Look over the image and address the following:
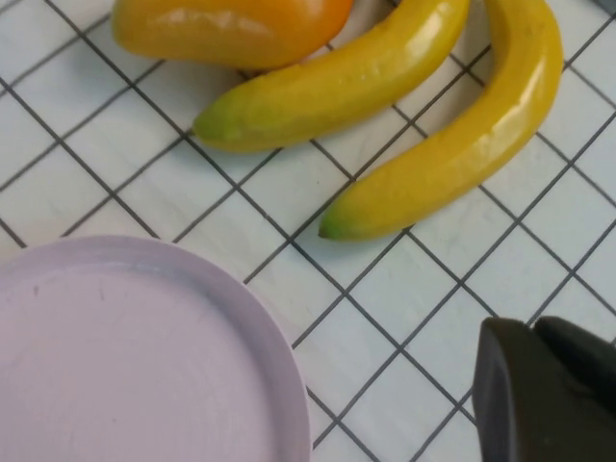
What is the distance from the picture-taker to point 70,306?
0.285 m

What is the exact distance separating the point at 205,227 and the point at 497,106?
0.157 m

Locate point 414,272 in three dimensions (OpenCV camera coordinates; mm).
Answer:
(57, 18, 302)

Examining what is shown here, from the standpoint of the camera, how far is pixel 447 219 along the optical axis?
1.018 ft

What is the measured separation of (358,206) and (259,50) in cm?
9.0

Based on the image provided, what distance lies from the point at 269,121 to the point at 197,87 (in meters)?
0.060

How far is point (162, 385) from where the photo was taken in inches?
11.01

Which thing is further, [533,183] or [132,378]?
[533,183]

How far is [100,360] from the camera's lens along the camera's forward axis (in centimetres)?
28.0

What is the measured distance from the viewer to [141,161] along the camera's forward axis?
0.308 m

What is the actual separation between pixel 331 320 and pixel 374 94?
0.377 feet

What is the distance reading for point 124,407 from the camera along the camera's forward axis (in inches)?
10.87

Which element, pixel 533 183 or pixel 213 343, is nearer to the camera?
pixel 213 343

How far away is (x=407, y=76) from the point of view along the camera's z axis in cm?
28.9

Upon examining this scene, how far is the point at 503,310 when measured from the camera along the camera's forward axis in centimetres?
30.1

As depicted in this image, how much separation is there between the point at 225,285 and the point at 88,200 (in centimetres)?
8.5

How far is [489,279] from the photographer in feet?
0.999

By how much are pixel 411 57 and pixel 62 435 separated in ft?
0.802

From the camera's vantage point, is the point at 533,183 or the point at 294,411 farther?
the point at 533,183

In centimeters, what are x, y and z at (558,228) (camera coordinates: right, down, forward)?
(13.6, -0.6, 31.3)

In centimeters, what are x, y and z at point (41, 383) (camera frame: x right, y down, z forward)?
(-12.3, 6.8, 27.6)
